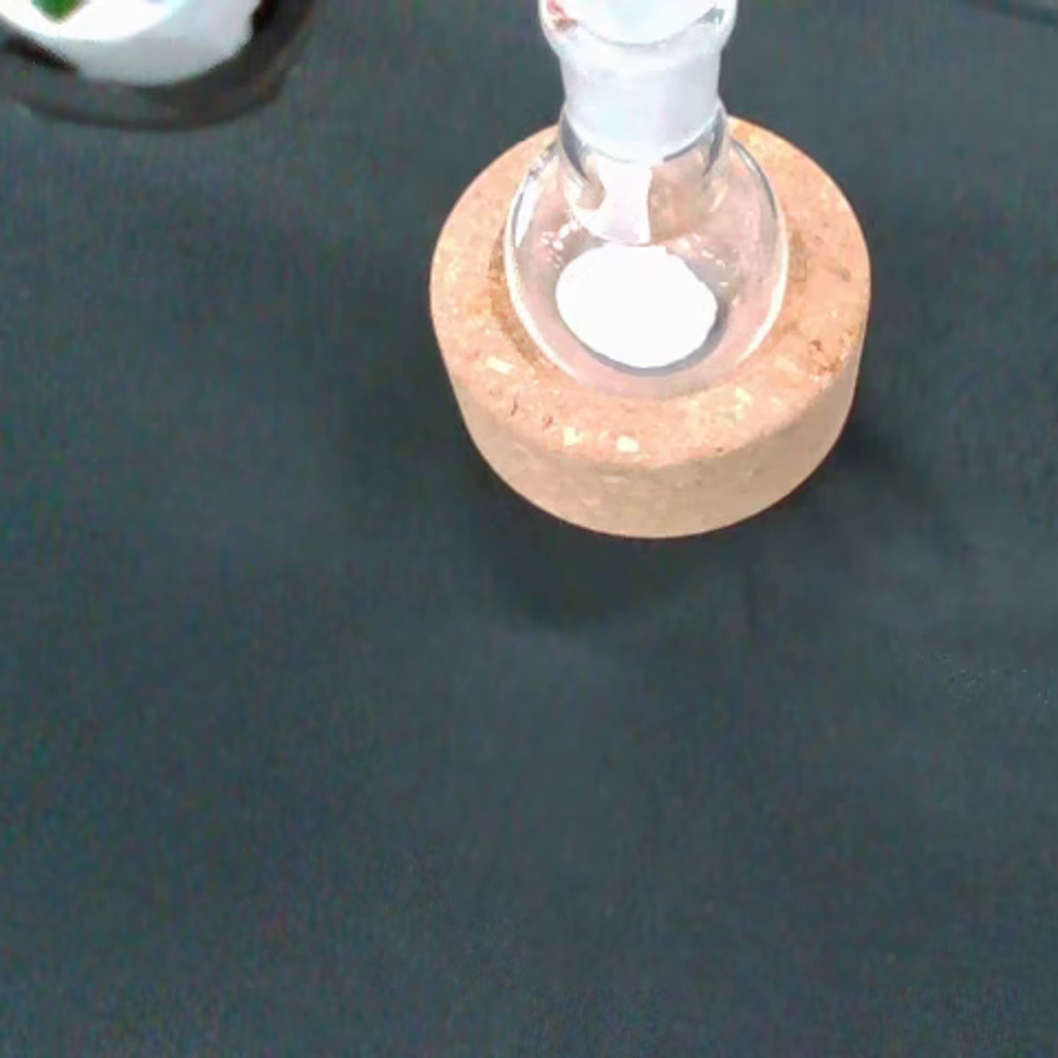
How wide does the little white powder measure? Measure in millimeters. 28 millimeters
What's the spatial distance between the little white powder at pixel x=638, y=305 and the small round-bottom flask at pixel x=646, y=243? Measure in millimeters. 12 millimeters
